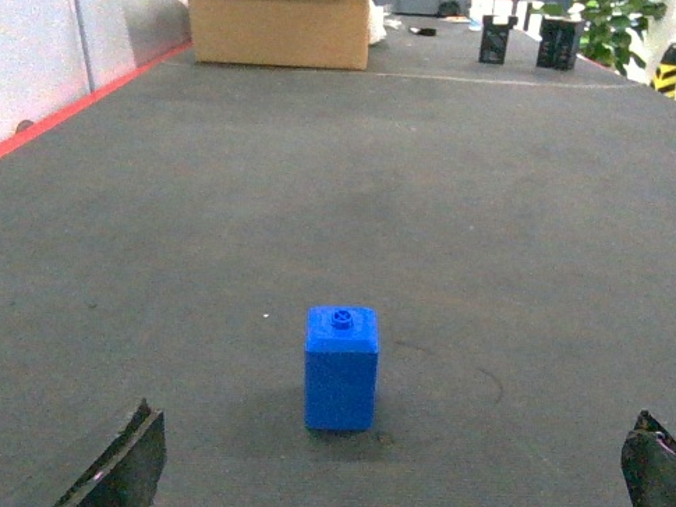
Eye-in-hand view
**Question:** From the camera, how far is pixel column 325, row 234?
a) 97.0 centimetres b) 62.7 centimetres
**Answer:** b)

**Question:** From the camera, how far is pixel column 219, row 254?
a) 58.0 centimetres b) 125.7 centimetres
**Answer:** a)

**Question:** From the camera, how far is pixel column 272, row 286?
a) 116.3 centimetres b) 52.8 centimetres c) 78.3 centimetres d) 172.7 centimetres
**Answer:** b)

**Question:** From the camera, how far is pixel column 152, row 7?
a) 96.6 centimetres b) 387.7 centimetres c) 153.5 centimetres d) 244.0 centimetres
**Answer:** c)

